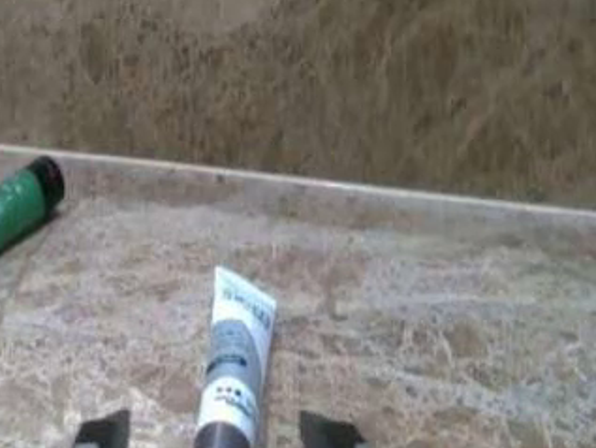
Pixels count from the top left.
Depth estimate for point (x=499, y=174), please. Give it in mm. Depth: 403 millimeters.
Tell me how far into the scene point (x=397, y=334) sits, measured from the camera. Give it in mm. Looks like 299 millimeters.
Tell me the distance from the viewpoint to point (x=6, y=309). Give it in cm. Roughly 27.8 centimeters.
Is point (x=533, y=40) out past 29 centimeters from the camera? Yes.
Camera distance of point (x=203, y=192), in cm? Close to 38.6 centimeters.
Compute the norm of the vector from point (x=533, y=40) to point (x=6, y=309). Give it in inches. Best guess: 12.3 inches.
